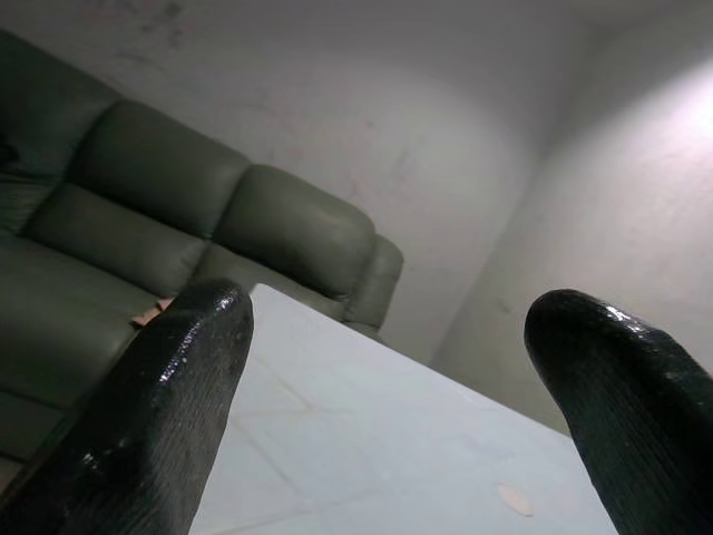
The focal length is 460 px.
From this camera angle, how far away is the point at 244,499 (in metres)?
0.301

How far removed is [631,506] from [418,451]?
463 millimetres

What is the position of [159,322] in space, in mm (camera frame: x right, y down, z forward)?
(-33, 9, 75)

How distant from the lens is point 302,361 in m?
0.578

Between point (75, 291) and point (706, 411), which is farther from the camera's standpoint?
point (75, 291)

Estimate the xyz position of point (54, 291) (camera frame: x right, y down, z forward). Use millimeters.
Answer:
(-624, 47, 906)

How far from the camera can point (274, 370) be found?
1.675 ft

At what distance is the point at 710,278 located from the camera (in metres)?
0.882

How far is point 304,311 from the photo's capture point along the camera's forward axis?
77.5 centimetres

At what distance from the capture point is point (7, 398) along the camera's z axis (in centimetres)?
84.9

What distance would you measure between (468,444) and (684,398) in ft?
1.925

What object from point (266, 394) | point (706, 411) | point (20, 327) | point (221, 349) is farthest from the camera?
point (20, 327)

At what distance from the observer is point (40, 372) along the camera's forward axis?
83.7 centimetres

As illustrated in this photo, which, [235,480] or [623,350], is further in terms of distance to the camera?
[235,480]

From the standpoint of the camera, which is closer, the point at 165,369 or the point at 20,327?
the point at 165,369

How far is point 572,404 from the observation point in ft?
0.284

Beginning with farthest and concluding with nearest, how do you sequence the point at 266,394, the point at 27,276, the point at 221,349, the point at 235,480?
the point at 27,276
the point at 266,394
the point at 235,480
the point at 221,349

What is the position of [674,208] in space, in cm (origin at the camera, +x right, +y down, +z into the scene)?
(74.3, -14.0, 103.8)

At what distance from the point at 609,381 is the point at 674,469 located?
0.053ft

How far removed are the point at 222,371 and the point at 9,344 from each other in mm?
973

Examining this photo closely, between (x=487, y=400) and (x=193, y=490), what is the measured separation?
2.699ft

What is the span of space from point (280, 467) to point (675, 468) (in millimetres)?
336

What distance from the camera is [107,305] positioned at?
96.1 cm
